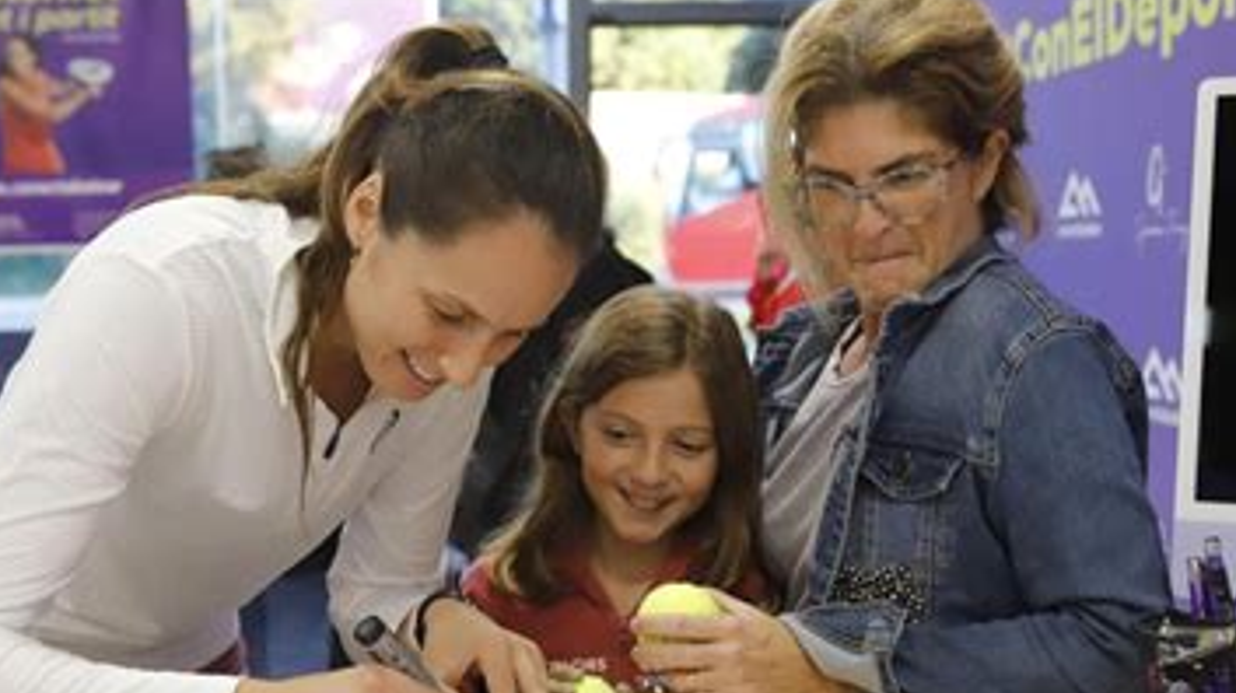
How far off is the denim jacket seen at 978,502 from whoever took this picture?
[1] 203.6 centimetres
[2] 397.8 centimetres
1
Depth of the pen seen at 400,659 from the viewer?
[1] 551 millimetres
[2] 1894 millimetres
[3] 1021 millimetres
2
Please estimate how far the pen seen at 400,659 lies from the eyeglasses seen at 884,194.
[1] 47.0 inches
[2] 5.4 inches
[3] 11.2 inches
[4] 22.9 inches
4
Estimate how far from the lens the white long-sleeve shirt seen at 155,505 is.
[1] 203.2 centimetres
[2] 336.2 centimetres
1
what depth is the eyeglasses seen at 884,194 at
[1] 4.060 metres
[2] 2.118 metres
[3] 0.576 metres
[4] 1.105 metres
2
